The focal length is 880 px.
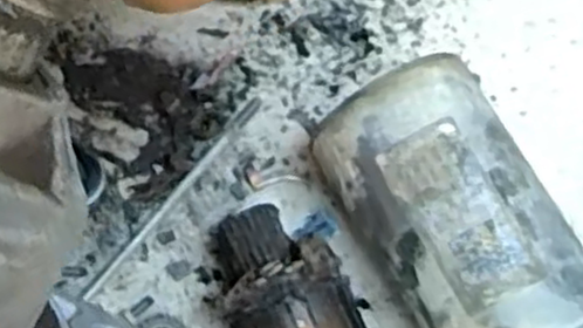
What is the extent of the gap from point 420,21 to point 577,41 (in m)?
0.068

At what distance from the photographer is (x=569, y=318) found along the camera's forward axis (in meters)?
0.271

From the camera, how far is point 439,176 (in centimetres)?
28.6

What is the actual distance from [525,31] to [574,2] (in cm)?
2.7

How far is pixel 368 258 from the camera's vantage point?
0.336 meters

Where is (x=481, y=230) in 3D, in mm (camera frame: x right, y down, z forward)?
(60, 21, 280)

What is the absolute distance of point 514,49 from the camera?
37.9 centimetres

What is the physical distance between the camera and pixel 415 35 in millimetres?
378

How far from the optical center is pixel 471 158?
0.288m

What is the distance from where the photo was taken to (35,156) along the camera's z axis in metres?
0.129

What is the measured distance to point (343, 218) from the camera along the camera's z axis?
341 mm

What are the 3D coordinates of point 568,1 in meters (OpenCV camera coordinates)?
(0.121, -0.071, 0.391)

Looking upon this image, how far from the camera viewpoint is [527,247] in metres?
0.279

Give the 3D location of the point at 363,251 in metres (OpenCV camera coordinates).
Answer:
(0.027, 0.033, 0.337)

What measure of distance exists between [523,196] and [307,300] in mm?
78
